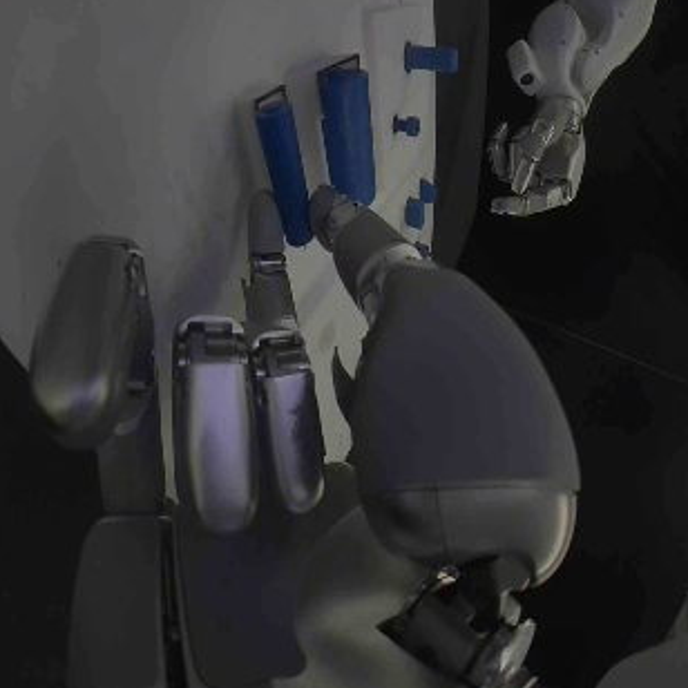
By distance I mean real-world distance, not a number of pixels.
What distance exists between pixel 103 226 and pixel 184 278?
40 mm

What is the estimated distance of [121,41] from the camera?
61 mm

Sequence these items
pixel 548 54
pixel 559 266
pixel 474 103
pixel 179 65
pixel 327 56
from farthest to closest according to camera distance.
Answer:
pixel 559 266 > pixel 474 103 > pixel 548 54 > pixel 327 56 > pixel 179 65

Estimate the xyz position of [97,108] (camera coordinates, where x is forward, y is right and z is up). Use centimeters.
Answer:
(6.4, -8.1, 5.9)

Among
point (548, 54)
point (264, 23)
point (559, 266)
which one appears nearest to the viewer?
point (264, 23)

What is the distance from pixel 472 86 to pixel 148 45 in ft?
1.911

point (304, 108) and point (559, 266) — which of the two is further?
point (559, 266)

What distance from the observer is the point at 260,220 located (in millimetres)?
120

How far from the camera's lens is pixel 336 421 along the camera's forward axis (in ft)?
0.985

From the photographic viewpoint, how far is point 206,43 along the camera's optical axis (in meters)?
0.086

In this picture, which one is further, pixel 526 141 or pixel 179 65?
pixel 526 141

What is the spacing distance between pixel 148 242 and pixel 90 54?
0.197 feet

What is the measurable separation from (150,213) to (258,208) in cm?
4.6

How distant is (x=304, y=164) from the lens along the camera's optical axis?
14.0 centimetres

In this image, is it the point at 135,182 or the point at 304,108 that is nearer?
the point at 135,182

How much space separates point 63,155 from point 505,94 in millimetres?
840

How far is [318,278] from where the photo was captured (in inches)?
7.92

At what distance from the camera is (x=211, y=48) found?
0.089 metres

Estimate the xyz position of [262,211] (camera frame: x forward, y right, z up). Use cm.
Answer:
(12.0, -3.5, 4.5)

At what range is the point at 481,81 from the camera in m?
0.519

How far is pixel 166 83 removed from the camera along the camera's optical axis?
8.1 centimetres

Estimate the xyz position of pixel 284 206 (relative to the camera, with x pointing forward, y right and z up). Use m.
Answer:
(0.125, -0.026, 0.048)

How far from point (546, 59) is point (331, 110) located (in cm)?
37.5
